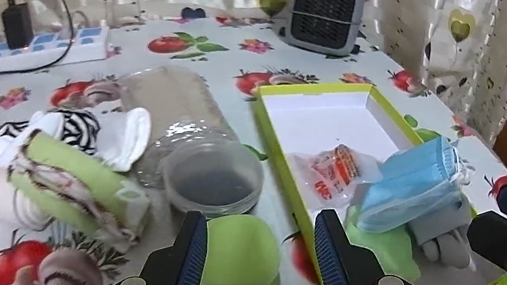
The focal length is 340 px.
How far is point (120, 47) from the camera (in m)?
0.508
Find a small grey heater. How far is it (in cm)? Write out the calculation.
Location: (322, 14)
Opposite edges: (287, 2), (361, 20)
Size in the image = √((361 - 287)² + (20 - 2)²) = 76 px
Physical size ≈ 12.0 cm
Depth = focal length · physical size / size in the image = 340 · 12.0 / 76 = 53.7 cm
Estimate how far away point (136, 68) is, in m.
0.460
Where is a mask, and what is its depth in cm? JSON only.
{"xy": [420, 181], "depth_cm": 23.2}
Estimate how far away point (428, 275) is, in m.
0.239
